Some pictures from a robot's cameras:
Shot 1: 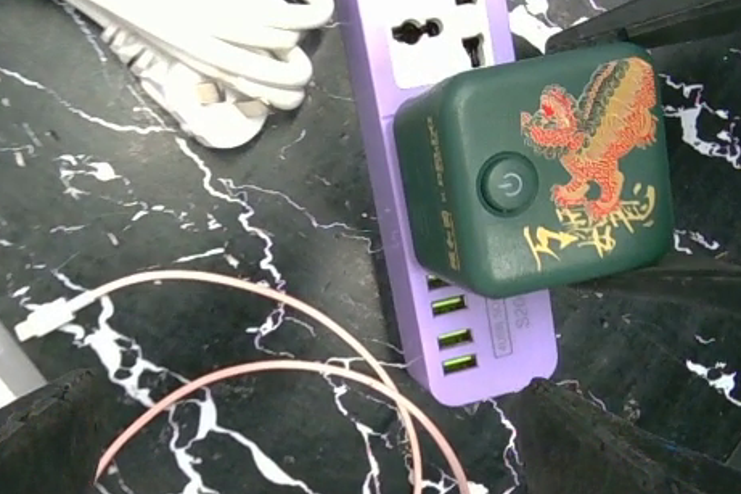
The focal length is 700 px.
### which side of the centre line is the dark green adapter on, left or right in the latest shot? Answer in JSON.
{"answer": "right"}

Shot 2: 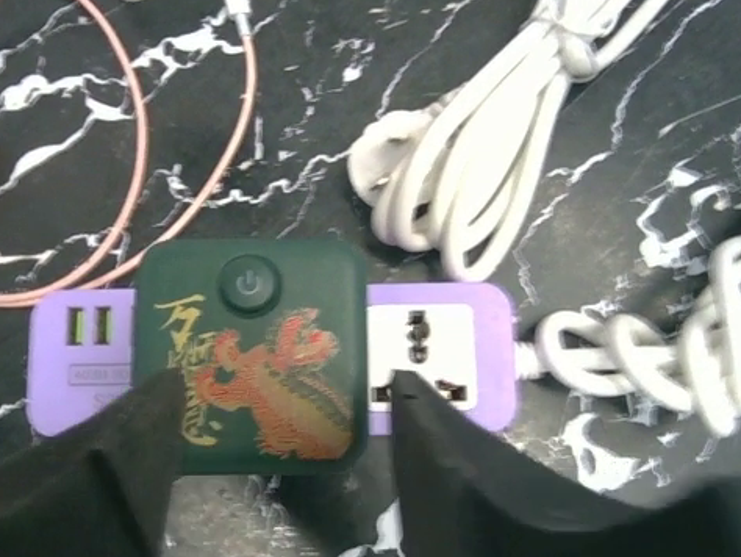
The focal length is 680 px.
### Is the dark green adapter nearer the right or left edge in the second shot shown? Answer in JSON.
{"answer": "left"}

